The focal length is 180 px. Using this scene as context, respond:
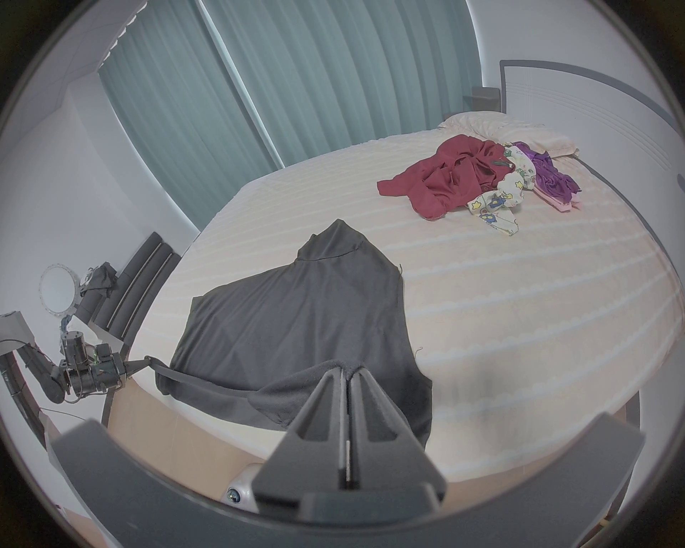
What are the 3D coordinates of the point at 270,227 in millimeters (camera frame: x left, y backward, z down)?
(259, -639, -168)

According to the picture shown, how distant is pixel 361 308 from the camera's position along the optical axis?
317 mm

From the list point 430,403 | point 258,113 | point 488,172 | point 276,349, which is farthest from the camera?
point 258,113

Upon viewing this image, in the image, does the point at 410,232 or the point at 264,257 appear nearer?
the point at 410,232

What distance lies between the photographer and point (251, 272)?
50.0 centimetres

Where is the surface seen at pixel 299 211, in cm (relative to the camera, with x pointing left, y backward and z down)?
(15.3, -64.4, -22.6)

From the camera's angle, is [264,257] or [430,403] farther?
[264,257]

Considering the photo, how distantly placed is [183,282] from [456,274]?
3.110ft

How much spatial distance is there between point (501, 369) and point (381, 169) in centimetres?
74.0

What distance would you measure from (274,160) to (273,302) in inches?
62.65

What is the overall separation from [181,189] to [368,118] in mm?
2174

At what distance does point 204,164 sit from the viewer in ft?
4.791

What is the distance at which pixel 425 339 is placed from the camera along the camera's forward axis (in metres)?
0.256

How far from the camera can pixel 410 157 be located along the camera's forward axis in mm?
690

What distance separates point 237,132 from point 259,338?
1823mm

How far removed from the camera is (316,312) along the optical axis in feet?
1.119

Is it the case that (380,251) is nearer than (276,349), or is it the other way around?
(276,349)

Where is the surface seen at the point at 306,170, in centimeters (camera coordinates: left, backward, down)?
(20.8, -99.4, -60.7)

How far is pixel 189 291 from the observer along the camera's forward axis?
56.6 centimetres

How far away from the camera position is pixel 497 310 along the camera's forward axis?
23.8 centimetres

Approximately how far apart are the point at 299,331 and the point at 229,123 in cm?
189.1

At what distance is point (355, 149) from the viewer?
39.55 inches

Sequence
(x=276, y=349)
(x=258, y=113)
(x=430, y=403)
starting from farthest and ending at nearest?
(x=258, y=113)
(x=276, y=349)
(x=430, y=403)
